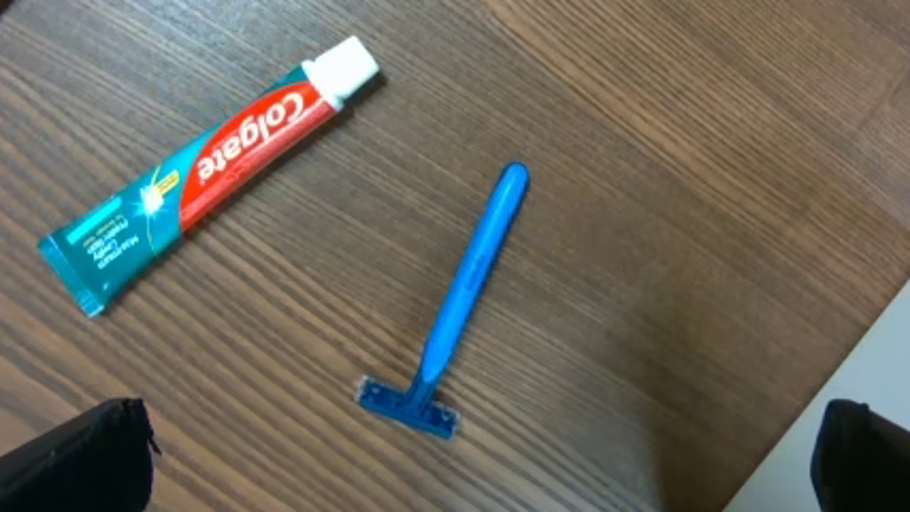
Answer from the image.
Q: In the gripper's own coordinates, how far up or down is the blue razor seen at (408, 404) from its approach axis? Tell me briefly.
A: Move the gripper 4.8 inches down.
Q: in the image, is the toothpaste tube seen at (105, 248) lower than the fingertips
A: No.
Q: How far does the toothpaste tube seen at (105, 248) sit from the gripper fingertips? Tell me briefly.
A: Roughly 8.3 inches.
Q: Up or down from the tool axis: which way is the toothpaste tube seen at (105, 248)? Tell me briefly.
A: The gripper should go down.
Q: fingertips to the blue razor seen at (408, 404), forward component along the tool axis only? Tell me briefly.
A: About 5.3 inches.
